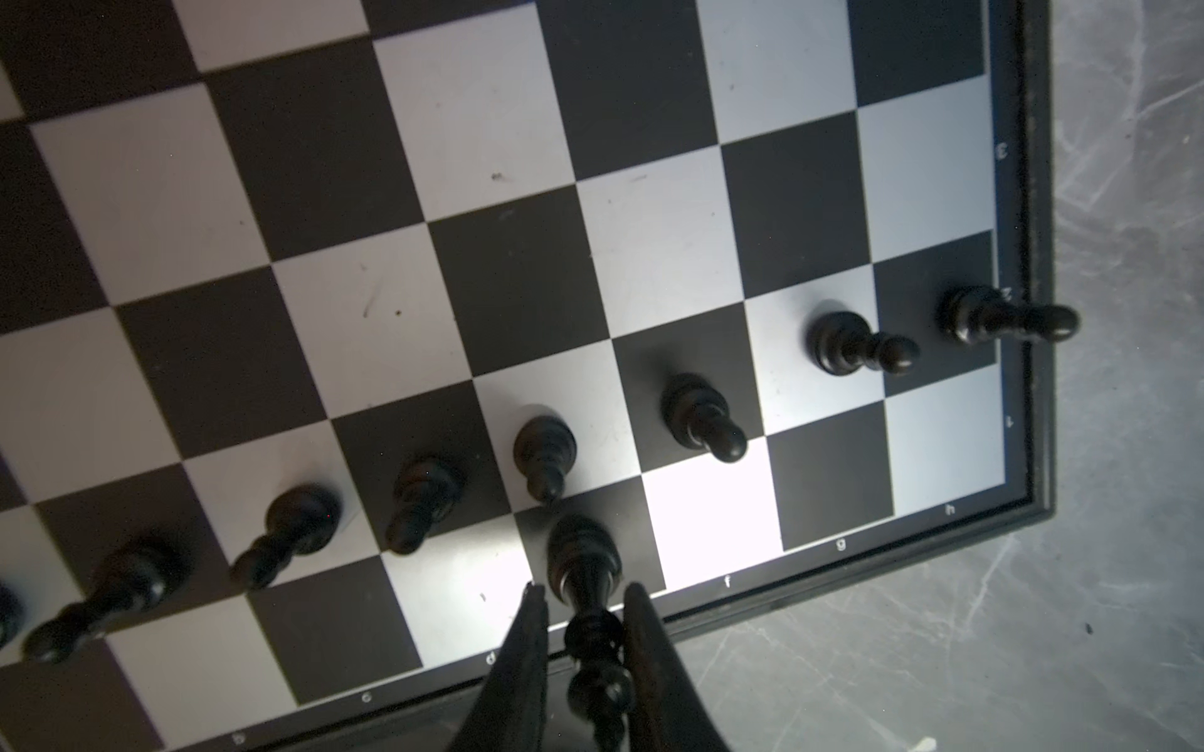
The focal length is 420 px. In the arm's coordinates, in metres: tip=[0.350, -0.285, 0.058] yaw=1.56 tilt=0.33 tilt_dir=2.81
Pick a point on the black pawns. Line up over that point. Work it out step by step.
Black pawns: at (703, 417)
Where the gripper would land: (583, 612)
Error right in the image ≈ 0.030 m
Error up in the image ≈ 0.038 m
Image right, in the arm's axes = (cos(yaw), sin(yaw)) = (cos(1.56), sin(1.56)) = (0.011, 1.000)
Image up, in the arm's axes = (-sin(yaw), cos(yaw)) = (-1.000, 0.011)
Move = error right × image right + error up × image up = 0.030 × (0.011, 1.000) + 0.038 × (-1.000, 0.011) = (-0.038, 0.030) m
Goal = tip + move = (0.350, -0.285) + (-0.038, 0.030) = (0.312, -0.255) m
Length of the move = √((-0.038)² + 0.030²) = 0.048 m
Lined up before moving (within 0.02 m)? 0.048 ≥ 0.02, so no
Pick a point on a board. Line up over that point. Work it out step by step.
Board: at (455, 229)
Where the gripper would land: (583, 612)
Error right in the image ≈ -0.028 m
Error up in the image ≈ 0.080 m
Image right, in the arm's axes = (cos(yaw), sin(yaw)) = (cos(1.56), sin(1.56)) = (0.011, 1.000)
Image up, in the arm's axes = (-sin(yaw), cos(yaw)) = (-1.000, 0.011)
Move = error right × image right + error up × image up = -0.028 × (0.011, 1.000) + 0.080 × (-1.000, 0.011) = (-0.080, -0.027) m
Goal = tip + move = (0.350, -0.285) + (-0.080, -0.027) = (0.270, -0.312) m
Length of the move = √((-0.080)² + (-0.027)²) = 0.084 m
Lined up before moving (within 0.02 m)? 0.084 ≥ 0.02, so no
